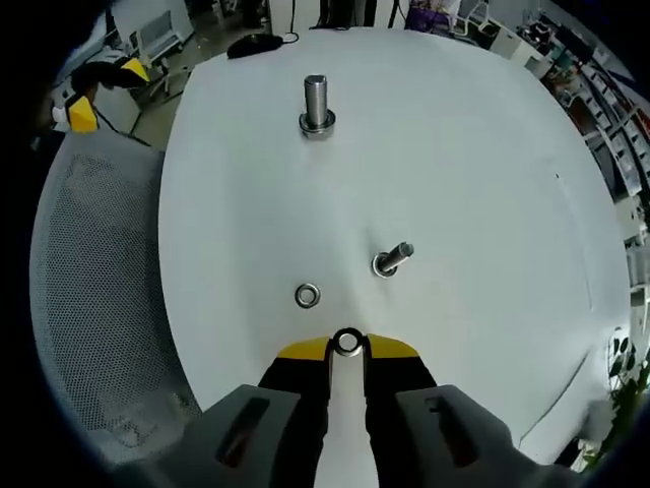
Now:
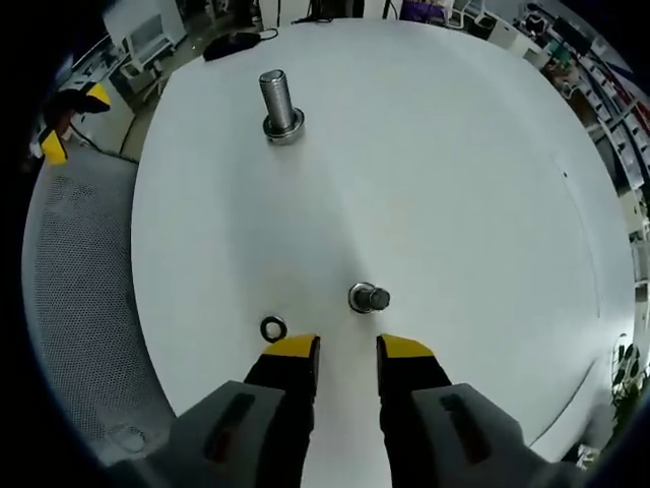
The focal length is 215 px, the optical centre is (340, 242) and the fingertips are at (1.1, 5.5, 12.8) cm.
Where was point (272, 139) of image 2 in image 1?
[307, 134]
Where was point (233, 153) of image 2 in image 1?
[267, 143]
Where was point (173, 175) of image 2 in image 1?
[205, 160]
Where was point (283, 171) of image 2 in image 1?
[315, 162]
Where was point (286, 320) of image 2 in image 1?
[318, 287]
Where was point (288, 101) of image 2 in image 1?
[325, 101]
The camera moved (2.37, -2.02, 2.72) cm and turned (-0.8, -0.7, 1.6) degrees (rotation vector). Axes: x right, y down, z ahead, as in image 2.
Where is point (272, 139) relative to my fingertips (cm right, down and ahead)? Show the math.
Match in image 1: (307, 134)
Lens distortion: too large to triangulate
Depth by eye ≈ 16.6 cm
Right of the camera ≈ -6.0 cm
Down from the camera ≈ -9.0 cm
From the fingertips = (right, down, depth) − fingertips = (-6.0, -9.0, 16.6) − (1.1, 5.5, 12.8) = (-7.1, -14.5, 3.8) cm
Between the fingers? no
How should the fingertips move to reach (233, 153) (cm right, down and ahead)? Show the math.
Match in image 1: (267, 143)
Lens distortion: too large to triangulate
Depth by eye ≈ 16.8 cm
Right of the camera ≈ -9.9 cm
Down from the camera ≈ -8.3 cm
From the fingertips = (right, down, depth) − fingertips = (-9.9, -8.3, 16.8) − (1.1, 5.5, 12.8) = (-11.0, -13.8, 4.0) cm
Between the fingers? no
